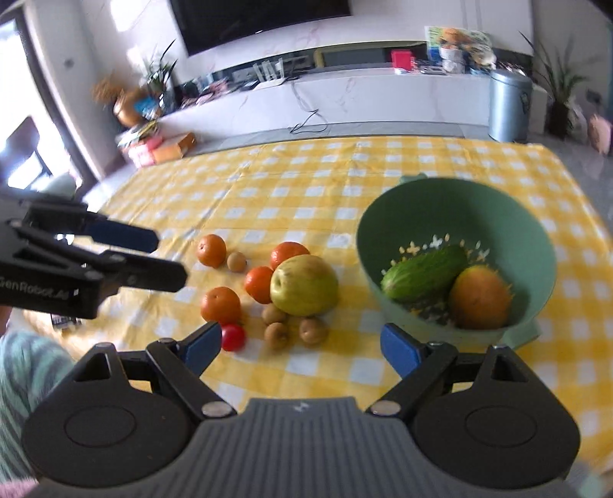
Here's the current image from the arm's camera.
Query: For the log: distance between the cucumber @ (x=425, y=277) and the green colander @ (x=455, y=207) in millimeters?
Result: Best guess: 149 millimeters.
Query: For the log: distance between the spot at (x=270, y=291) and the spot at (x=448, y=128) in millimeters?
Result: Best guess: 1610 millimeters.
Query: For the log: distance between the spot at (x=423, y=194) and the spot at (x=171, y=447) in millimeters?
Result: Best guess: 326 millimeters.
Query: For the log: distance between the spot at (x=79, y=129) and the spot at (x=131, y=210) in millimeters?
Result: Best guess: 2428 millimeters.
